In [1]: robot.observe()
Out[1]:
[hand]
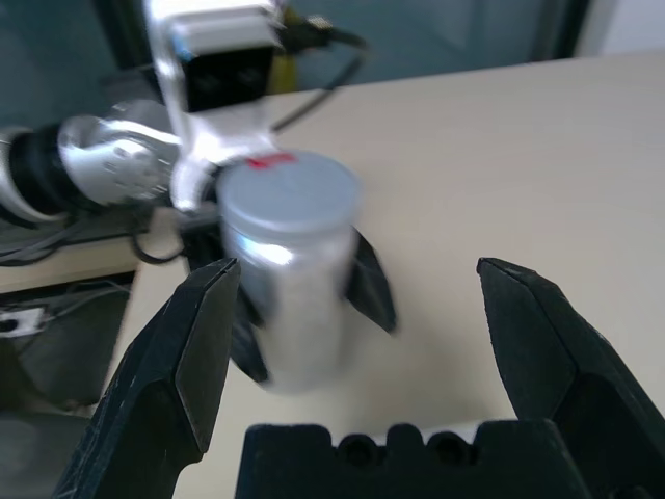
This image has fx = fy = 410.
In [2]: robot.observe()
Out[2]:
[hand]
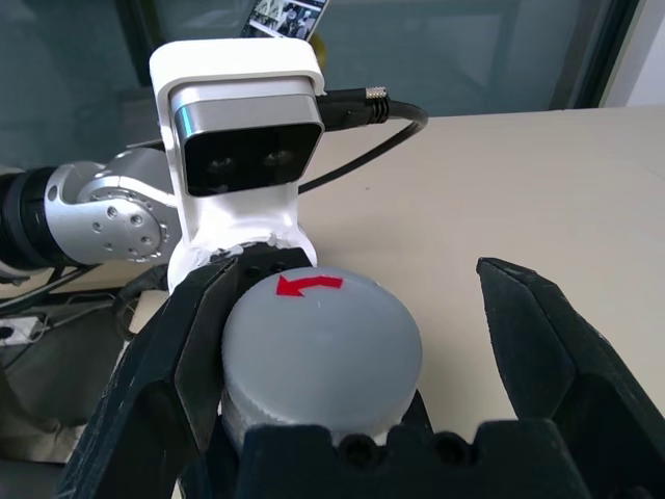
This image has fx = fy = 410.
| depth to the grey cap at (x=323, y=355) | 101 mm. |
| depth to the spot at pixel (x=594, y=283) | 362 mm. |
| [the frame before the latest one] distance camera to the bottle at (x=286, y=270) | 159 mm. |
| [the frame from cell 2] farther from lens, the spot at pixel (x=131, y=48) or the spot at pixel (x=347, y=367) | The spot at pixel (x=131, y=48). |
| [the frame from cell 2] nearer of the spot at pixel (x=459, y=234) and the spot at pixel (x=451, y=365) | The spot at pixel (x=451, y=365). |
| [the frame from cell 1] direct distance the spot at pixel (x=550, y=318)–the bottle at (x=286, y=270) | 95 mm. |
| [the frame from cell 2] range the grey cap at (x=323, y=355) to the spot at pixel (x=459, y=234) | 359 mm. |
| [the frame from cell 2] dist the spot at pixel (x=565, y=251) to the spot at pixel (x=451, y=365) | 191 mm. |
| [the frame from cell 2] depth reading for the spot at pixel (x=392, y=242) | 426 mm. |
